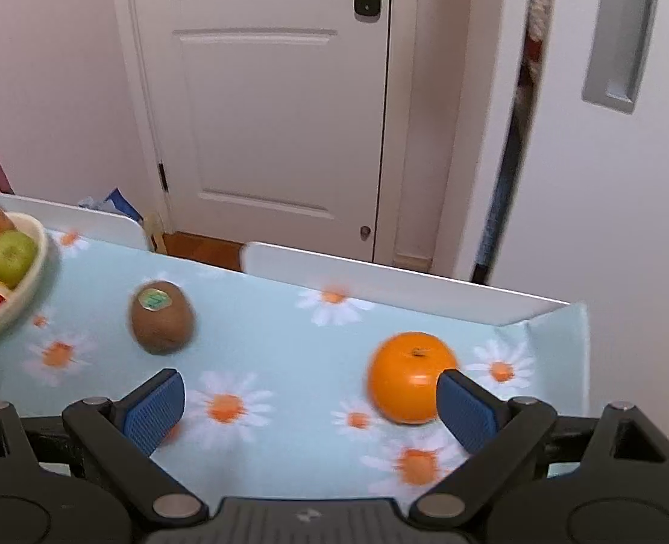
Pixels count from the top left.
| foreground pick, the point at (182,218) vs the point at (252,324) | The point at (252,324) |
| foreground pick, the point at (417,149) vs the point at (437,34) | The point at (437,34) |
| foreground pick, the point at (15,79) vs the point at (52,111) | The point at (15,79) |
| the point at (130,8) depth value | 42.7 in |
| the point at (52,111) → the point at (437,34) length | 40.3 in |
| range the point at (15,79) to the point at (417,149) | 42.6 in |
